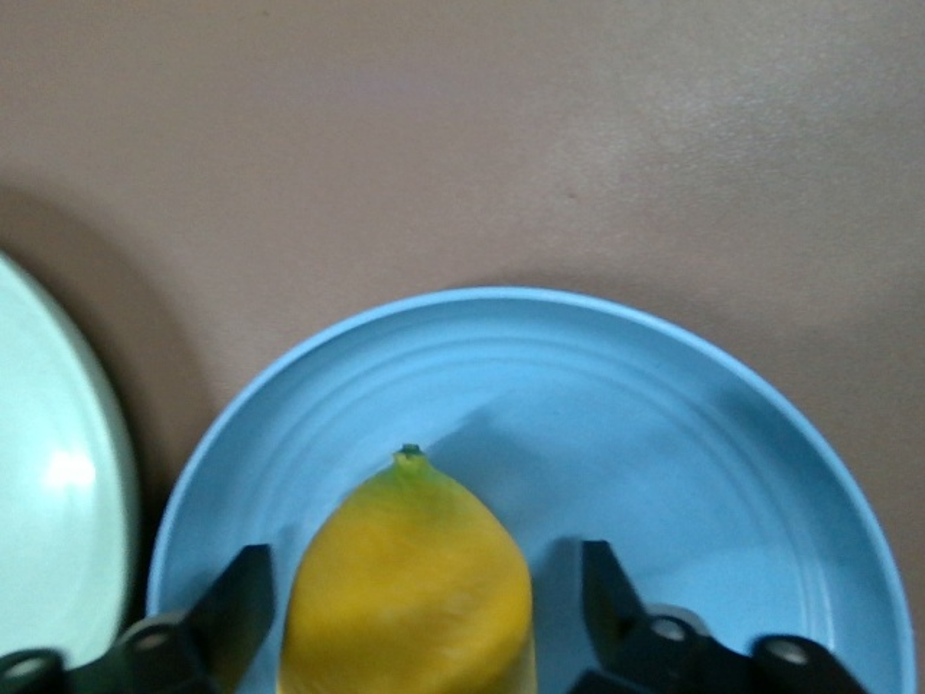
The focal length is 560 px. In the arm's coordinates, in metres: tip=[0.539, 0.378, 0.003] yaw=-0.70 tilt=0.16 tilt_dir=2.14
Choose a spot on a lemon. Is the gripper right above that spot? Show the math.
Lemon: at (412, 603)
Where the gripper would land: (429, 552)
Error right in the image ≈ 0.006 m (as if seen from straight overhead; perspective puts the point's pixel left of the landing spot)
Error up in the image ≈ 0.009 m (as if seen from straight overhead; perspective puts the point's pixel below the landing spot)
Image right, in the arm's axes = (cos(yaw), sin(yaw)) = (cos(-0.70), sin(-0.70)) = (0.765, -0.644)
Image up, in the arm's axes = (-sin(yaw), cos(yaw)) = (0.644, 0.765)
Move = error right * image right + error up * image up = 0.006 * (0.765, -0.644) + 0.009 * (0.644, 0.765) = (0.010, 0.003) m
New position = tip + move = (0.539, 0.378) + (0.010, 0.003) = (0.549, 0.381) m
Length of the move = sqrt(0.010^2 + 0.003^2) = 0.010 m
Lined up (within 0.02 m)? 0.010 < 0.02, so yes
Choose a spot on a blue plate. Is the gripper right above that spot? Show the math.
Blue plate: at (593, 420)
Where the gripper would land: (429, 552)
Error right in the image ≈ 0.047 m
Error up in the image ≈ 0.042 m
Image right, in the arm's axes = (cos(yaw), sin(yaw)) = (cos(-0.70), sin(-0.70)) = (0.765, -0.644)
Image up, in the arm's axes = (-sin(yaw), cos(yaw)) = (0.644, 0.765)
Move = error right * image right + error up * image up = 0.047 * (0.765, -0.644) + 0.042 * (0.644, 0.765) = (0.063, 0.002) m
New position = tip + move = (0.539, 0.378) + (0.063, 0.002) = (0.602, 0.380) m
Length of the move = sqrt(0.063^2 + 0.002^2) = 0.063 m
Lined up (within 0.02 m)? 0.063 >= 0.02, so no
